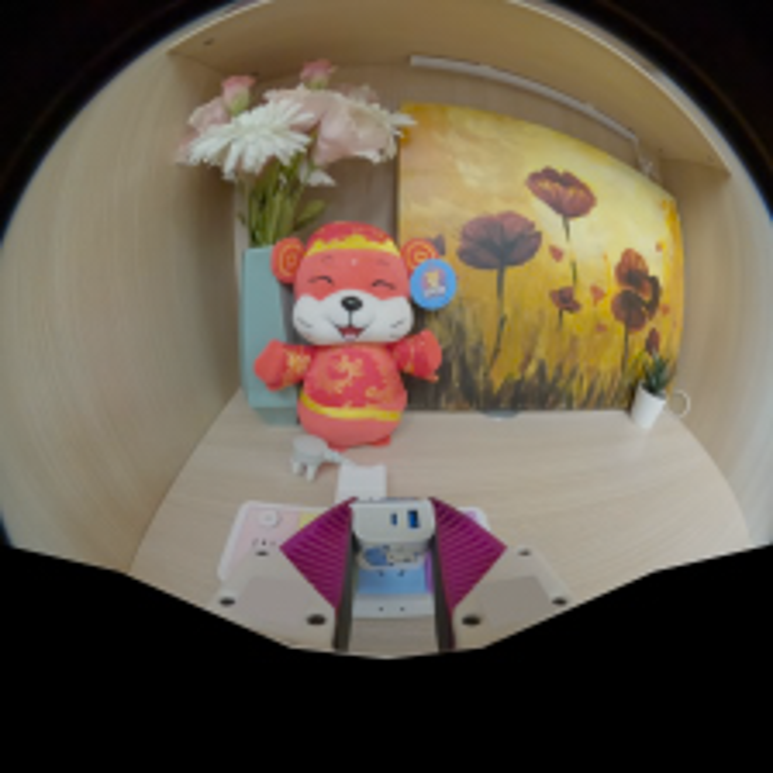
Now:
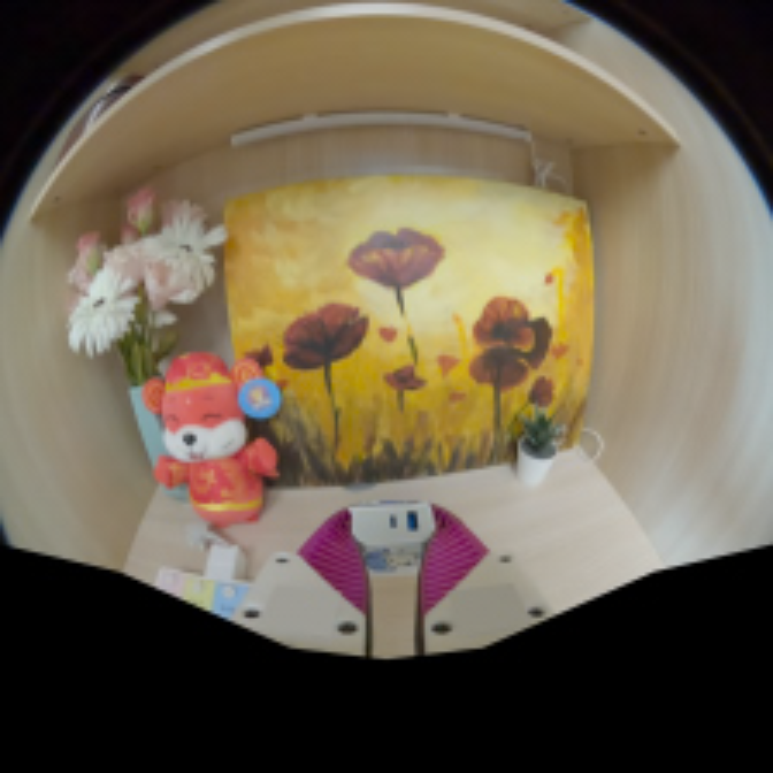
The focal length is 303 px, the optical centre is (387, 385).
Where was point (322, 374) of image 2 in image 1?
[495, 277]
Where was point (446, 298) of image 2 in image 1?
[598, 237]
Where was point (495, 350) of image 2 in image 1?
[628, 293]
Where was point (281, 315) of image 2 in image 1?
[460, 210]
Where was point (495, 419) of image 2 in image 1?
[622, 358]
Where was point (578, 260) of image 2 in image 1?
[673, 239]
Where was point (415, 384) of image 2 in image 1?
[573, 307]
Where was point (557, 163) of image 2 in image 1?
[654, 164]
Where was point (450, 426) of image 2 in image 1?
[592, 357]
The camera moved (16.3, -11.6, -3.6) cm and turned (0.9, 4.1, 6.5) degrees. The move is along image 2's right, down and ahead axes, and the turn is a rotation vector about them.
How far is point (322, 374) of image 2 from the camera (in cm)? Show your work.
In image 1: (495, 277)
Lens distortion: too large to triangulate
Depth ≈ 35.7 cm
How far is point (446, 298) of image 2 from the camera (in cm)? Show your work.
In image 1: (598, 237)
Lens distortion: too large to triangulate
Depth ≈ 34.1 cm
